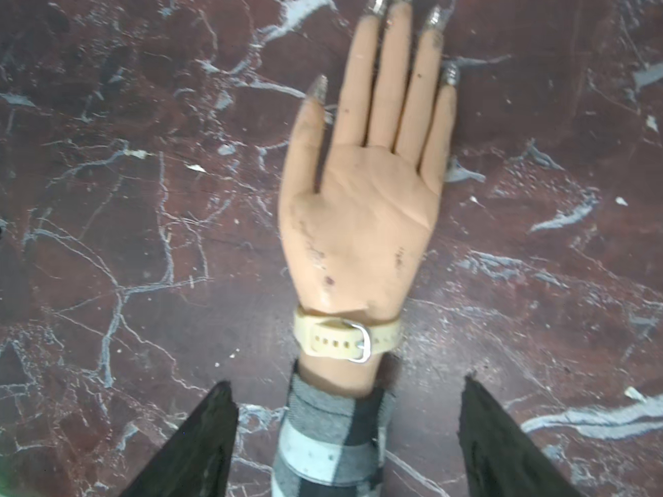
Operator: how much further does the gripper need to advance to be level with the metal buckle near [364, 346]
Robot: 2.4 inches
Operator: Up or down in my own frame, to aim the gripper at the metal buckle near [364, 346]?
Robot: Down
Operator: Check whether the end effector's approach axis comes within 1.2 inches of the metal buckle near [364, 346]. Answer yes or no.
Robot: No
